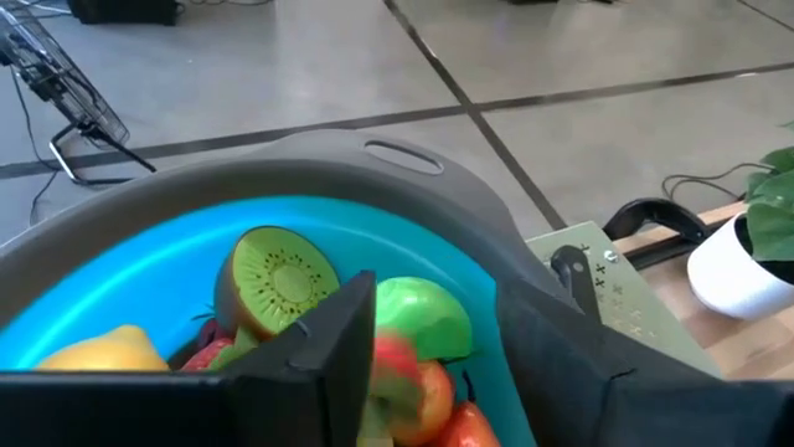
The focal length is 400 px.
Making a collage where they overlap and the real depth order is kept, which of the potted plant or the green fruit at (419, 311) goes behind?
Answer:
the potted plant
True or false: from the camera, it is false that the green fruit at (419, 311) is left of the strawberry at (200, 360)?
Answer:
true
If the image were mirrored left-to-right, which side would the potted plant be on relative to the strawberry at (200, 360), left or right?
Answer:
left
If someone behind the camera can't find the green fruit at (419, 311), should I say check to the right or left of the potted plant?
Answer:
left
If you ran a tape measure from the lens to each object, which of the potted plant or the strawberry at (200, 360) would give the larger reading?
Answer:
the potted plant
